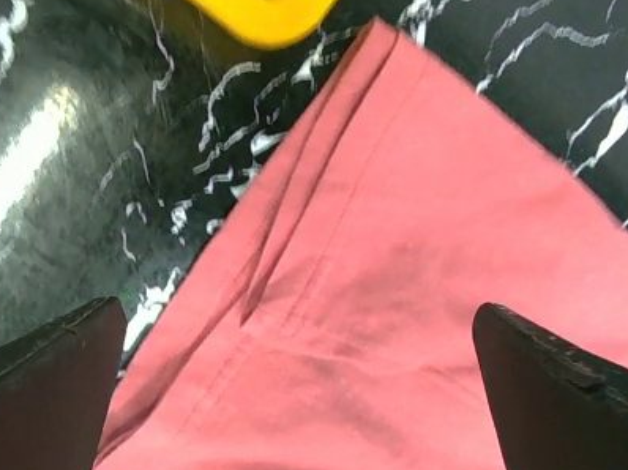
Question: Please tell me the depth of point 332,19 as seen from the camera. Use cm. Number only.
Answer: 24.7

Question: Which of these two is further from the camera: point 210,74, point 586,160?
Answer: point 586,160

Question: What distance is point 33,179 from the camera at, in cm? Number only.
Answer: 23.3

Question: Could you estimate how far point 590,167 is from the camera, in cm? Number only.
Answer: 28.6

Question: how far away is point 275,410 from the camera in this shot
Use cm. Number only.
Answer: 27.2

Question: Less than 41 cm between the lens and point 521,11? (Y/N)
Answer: Y

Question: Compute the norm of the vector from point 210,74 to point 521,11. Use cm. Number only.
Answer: 13.5

